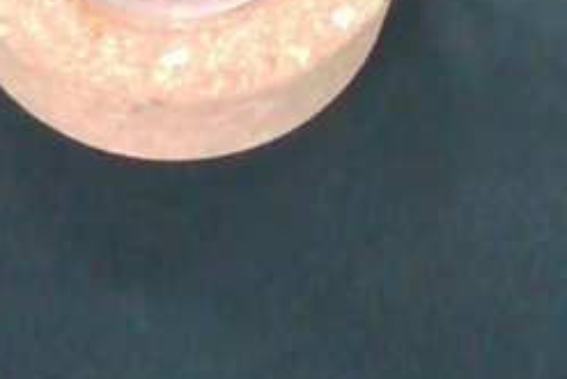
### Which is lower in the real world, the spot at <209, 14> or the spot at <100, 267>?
It's the spot at <100, 267>.

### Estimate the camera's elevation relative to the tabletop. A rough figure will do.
It's 0.23 m up.

